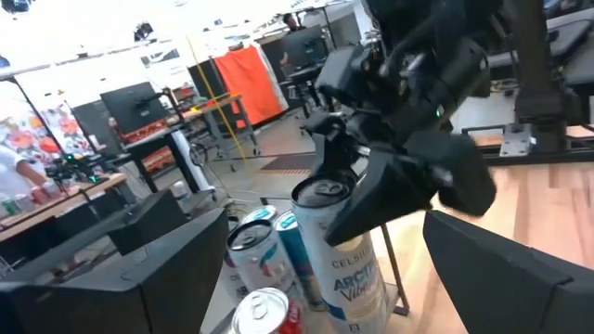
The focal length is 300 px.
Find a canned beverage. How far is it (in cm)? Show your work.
Pixel: (261, 260)
Opposite edges: (241, 278), (287, 255)
Size in pixels = sqrt((287 - 241)^2 + (278 - 255)^2) = 51 px
Real size: about 5.4 cm
Depth = focal length * real size / size in pixels = 300 * 5.4 / 51 = 31.8 cm
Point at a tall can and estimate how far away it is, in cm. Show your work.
Pixel: (345, 267)
Opposite edges: (311, 265), (371, 247)
Size in pixels = sqrt((371 - 311)^2 + (265 - 247)^2) = 63 px
Real size: about 5.4 cm
Depth = focal length * real size / size in pixels = 300 * 5.4 / 63 = 25.7 cm
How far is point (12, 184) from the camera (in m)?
2.259
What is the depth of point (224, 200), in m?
3.476
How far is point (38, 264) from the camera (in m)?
2.194
